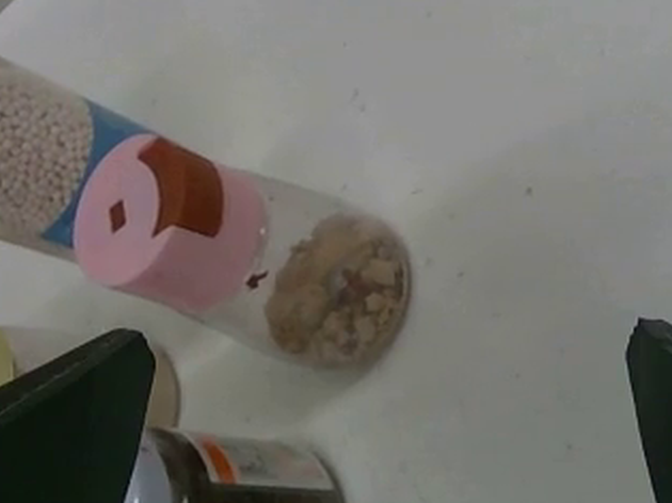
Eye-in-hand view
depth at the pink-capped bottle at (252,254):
0.250 m
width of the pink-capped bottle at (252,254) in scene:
0.049 m
